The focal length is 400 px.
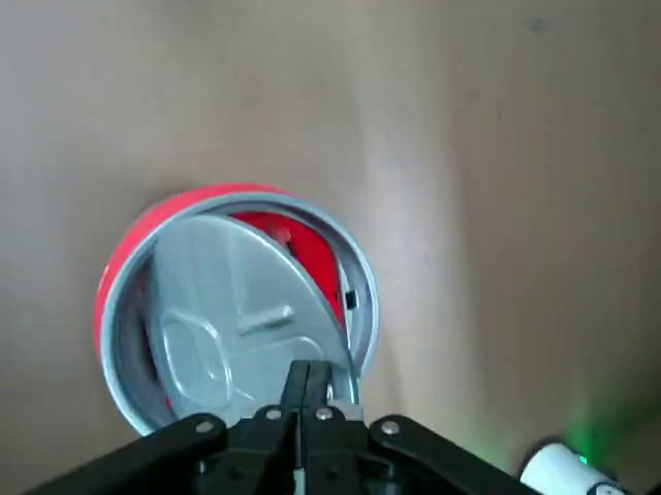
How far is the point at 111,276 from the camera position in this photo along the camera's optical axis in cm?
22.1

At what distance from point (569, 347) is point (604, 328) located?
0.312 ft

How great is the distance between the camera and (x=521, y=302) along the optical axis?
622mm

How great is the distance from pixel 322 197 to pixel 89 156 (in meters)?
0.24

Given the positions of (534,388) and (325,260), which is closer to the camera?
(325,260)

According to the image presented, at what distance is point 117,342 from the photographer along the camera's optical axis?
8.41 inches

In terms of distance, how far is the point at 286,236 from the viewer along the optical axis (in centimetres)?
26.3

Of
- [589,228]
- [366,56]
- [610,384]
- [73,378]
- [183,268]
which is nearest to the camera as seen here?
[183,268]

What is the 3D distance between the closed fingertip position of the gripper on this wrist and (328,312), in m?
0.04

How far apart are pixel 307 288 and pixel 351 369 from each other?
0.138 feet

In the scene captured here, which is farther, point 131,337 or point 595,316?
point 595,316

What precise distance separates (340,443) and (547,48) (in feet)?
2.28

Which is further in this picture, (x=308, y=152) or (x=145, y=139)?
(x=308, y=152)

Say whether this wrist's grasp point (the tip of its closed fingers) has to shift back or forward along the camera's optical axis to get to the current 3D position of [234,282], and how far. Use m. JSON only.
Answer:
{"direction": "forward", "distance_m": 0.044}

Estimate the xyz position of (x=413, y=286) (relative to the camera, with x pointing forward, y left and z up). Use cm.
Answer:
(53.5, -10.8, -4.4)

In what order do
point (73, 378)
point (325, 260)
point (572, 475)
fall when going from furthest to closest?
point (572, 475) > point (73, 378) > point (325, 260)

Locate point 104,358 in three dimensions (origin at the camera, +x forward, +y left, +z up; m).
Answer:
(0.209, 0.119, -0.055)

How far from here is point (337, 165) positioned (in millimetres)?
474

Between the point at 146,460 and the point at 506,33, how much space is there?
26.00 inches

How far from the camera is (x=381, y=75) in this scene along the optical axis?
1.600ft

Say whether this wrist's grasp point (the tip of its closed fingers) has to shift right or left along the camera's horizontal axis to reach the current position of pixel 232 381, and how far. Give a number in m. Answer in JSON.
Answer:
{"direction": "left", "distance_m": 0.044}

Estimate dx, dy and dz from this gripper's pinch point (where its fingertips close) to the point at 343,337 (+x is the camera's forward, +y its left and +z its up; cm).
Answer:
(2.6, -1.3, 1.2)

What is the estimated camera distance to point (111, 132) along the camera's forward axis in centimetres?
37.6

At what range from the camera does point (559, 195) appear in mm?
636

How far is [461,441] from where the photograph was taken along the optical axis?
59.8 cm

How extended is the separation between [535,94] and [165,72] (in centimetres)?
51.4

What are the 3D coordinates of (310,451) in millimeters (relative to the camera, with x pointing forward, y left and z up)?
(89, 5, -44)
